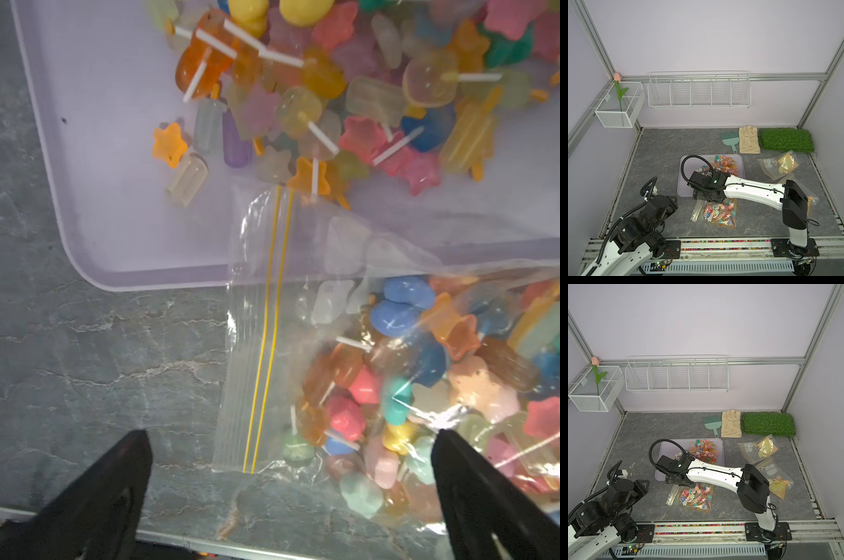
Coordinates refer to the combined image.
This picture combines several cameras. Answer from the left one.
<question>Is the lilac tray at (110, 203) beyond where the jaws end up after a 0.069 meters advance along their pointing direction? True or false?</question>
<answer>True.</answer>
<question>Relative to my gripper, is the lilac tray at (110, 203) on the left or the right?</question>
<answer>Left.</answer>
